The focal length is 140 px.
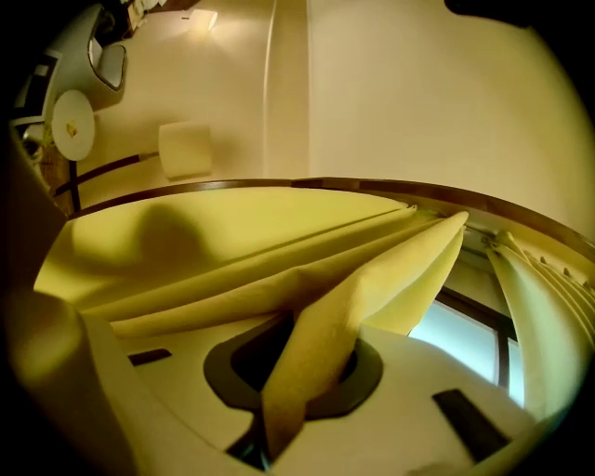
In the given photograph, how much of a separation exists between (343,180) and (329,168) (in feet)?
2.387

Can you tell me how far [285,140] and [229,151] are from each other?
0.685m

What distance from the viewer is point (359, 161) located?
1.053m

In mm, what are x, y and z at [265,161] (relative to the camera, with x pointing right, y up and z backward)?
(-384, 861, -1429)

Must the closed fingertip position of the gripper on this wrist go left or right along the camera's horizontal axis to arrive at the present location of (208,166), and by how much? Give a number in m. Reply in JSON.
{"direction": "left", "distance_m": 0.706}

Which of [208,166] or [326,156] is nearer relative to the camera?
[208,166]

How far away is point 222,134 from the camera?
1070mm

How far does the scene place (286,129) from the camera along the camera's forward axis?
1435 mm

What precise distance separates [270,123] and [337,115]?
2.414 feet

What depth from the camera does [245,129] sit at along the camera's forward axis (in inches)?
46.74

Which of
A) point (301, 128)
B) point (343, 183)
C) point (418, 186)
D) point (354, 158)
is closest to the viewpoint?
point (418, 186)

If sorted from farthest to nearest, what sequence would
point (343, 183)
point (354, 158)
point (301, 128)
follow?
point (301, 128) → point (354, 158) → point (343, 183)

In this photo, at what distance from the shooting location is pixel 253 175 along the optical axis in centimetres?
140.0

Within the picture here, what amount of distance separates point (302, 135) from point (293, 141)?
0.576 ft

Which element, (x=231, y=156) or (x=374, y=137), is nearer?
(x=374, y=137)

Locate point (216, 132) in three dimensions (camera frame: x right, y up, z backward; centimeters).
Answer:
(-79.2, 100.4, -102.6)

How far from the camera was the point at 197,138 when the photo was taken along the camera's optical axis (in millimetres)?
756

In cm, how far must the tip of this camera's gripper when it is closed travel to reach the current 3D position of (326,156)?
160.5

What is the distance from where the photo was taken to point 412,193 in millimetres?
585

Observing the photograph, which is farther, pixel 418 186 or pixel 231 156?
pixel 231 156

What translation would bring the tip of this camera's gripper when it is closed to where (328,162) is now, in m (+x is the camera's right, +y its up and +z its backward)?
(0.314, 0.865, -1.266)

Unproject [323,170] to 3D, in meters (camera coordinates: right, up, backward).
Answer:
(0.262, 0.765, -1.481)

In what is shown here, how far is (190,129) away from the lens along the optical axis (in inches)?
27.81

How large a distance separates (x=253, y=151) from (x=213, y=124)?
1.591 ft

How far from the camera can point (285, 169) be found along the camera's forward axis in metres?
1.603

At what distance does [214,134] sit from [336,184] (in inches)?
48.62
